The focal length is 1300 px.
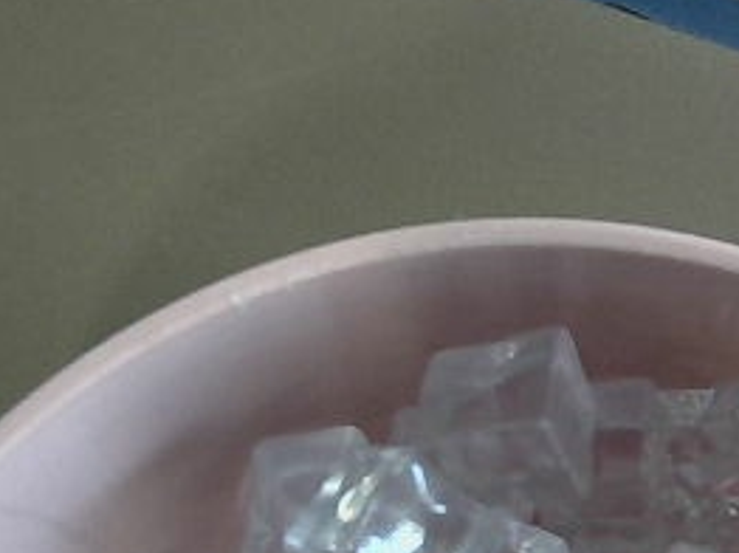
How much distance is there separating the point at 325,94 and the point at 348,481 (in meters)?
0.093

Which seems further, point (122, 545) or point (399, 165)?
point (399, 165)

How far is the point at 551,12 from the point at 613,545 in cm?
11.2

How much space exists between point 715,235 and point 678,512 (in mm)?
69

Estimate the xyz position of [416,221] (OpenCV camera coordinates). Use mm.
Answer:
(9, -11, 262)

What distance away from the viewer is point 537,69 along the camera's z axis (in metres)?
0.262

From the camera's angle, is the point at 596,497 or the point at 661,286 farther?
the point at 596,497

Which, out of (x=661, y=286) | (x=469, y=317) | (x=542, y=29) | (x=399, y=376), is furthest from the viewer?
(x=542, y=29)

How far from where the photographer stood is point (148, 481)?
0.208 metres

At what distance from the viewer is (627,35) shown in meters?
0.260

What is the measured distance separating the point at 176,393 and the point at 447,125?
10.1 cm

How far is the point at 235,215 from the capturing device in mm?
267

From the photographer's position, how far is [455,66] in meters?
0.264

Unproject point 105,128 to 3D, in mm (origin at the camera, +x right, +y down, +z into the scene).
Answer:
(-52, -29, 272)

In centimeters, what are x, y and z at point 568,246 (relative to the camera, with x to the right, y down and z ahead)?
(2.5, -0.4, 16.2)

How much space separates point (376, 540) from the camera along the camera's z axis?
0.199m

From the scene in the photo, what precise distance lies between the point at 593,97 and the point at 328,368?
0.092 metres

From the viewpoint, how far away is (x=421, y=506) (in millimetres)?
199

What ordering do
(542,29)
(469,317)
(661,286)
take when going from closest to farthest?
(661,286), (469,317), (542,29)

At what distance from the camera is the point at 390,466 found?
19.9 cm

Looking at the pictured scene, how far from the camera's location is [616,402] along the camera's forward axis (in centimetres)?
21.0

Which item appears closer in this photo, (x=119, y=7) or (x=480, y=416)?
(x=480, y=416)

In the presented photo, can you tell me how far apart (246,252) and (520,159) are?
0.058m
